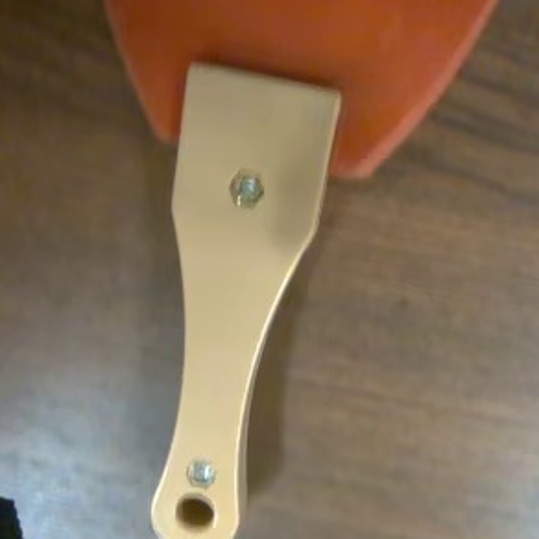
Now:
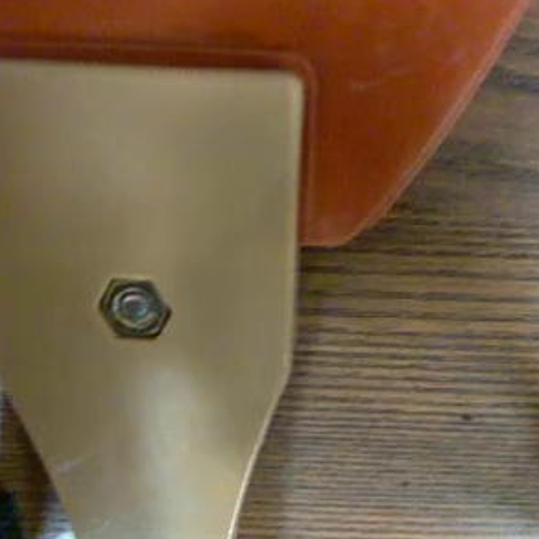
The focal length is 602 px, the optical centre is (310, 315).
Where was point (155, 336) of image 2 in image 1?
[253, 204]
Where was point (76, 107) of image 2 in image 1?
[244, 92]
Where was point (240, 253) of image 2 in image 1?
[301, 168]
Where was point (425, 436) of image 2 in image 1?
[378, 311]
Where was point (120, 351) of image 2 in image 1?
[235, 208]
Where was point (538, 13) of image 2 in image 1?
[456, 89]
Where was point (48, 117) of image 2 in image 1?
[232, 94]
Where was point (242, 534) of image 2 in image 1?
[263, 361]
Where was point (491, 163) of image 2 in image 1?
[429, 158]
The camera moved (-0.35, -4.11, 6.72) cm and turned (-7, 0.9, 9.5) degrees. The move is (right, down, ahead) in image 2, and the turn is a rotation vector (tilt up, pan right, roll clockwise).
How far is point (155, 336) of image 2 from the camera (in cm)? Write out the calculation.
Same point in image 1: (253, 204)
Lens distortion: small
Without the rotation = (253, 204) rotated by (7, -0.9, -9.5) degrees = (217, 138)
Disparity in y = 138 − 336 = -198 px
Pixels from centre = 138 − 315 = -177 px
Depth = (focal length × move down − pixels from centre × move ahead) / disparity = (602 × (-4.11) − (-177) × 6.72) / (-198) = (-2474.22 − (-1189.44)) / (-198) = -1284.78 / (-198) = 6.5 cm
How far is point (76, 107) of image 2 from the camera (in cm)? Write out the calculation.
Same point in image 1: (244, 92)
Lens distortion: small
Without the rotation = (244, 92) rotated by (7, -0.9, -9.5) degrees = (186, 20)
Disparity in x = 186 − 76 = 110 px
Pixels from centre = 186 − 310 = -124 px
Depth = (focal length × move right − pixels from centre × move ahead) / disparity = (602 × (-0.35) − (-124) × 6.72) / 110 = (-210.7 − (-833.28)) / 110 = 622.58 / 110 = 5.7 cm
